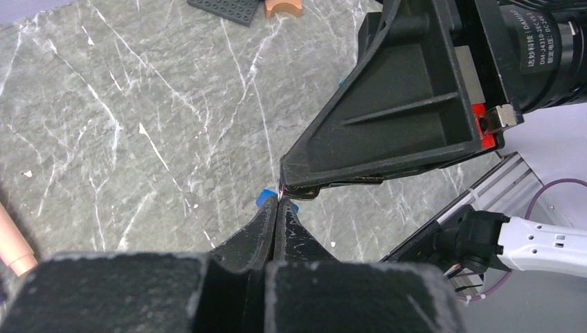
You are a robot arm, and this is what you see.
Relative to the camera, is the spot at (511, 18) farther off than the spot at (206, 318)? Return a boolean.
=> true
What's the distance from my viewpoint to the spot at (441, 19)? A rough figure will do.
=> 126mm
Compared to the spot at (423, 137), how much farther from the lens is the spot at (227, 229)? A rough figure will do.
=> 367mm
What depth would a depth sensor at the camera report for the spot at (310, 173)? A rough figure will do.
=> 130mm
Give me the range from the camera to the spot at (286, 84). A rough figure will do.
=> 592mm
